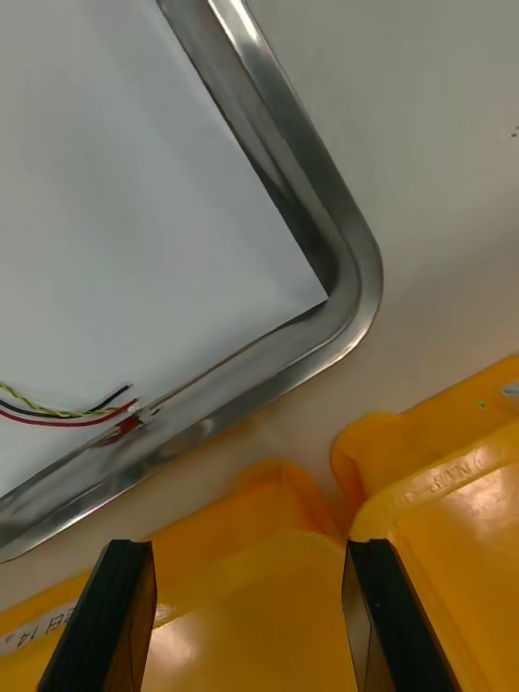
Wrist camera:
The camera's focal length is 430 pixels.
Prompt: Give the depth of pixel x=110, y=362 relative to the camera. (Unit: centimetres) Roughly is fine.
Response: 21 centimeters

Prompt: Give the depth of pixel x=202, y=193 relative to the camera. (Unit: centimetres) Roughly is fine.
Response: 19 centimeters

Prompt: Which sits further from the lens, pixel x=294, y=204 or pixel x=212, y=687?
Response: pixel x=212, y=687

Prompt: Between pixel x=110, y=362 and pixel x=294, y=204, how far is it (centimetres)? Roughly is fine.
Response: 12 centimeters

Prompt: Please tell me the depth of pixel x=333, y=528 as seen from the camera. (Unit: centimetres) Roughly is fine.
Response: 21 centimeters

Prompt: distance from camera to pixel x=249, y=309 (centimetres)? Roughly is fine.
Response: 21 centimeters

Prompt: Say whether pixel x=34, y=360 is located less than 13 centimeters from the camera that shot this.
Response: no

